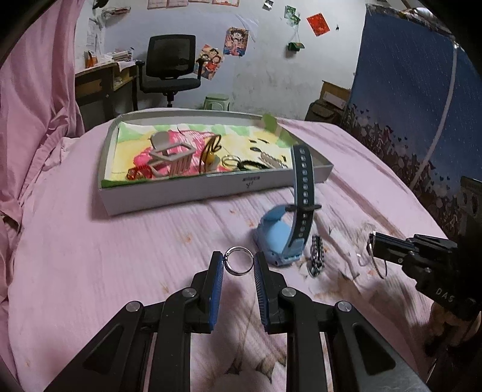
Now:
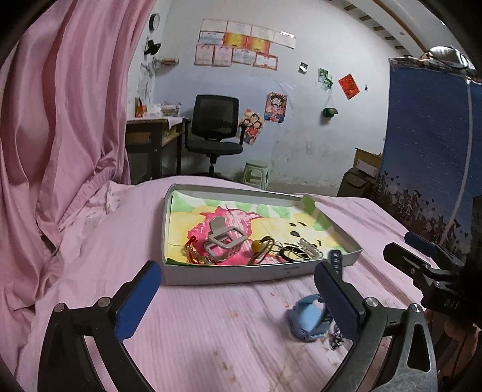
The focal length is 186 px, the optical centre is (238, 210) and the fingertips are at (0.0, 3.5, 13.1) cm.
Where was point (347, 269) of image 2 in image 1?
[318, 186]
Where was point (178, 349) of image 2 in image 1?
[121, 287]
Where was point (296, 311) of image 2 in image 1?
[262, 229]
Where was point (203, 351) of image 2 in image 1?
[149, 286]
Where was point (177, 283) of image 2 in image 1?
[119, 211]
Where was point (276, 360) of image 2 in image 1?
[241, 292]
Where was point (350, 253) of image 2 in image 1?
[319, 167]
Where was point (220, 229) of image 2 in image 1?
[164, 145]
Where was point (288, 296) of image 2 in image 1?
[251, 213]
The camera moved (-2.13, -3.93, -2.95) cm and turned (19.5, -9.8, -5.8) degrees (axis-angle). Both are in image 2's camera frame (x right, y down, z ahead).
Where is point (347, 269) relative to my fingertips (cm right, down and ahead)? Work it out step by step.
Same point in image 1: (318, 186)
Lens distortion: too large to triangulate
Estimated depth ≈ 28.8 cm
Right of the camera ≈ 20.2 cm
Down from the camera ≈ 11.0 cm
From the fingertips = (right, down, depth) − fingertips = (20.2, 11.0, 28.8) − (0.0, 3.5, 13.1) = (20.2, 7.5, 15.7) cm
Between the fingers? no
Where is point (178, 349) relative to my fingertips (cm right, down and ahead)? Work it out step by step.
Same point in image 1: (121, 287)
Lens distortion: too large to triangulate
Estimated depth ≈ 12.7 cm
Right of the camera ≈ -5.4 cm
Down from the camera ≈ 12.6 cm
From the fingertips = (right, down, depth) − fingertips = (-5.4, 12.6, 12.7) − (0.0, 3.5, 13.1) = (-5.4, 9.1, -0.4) cm
Between the fingers? no
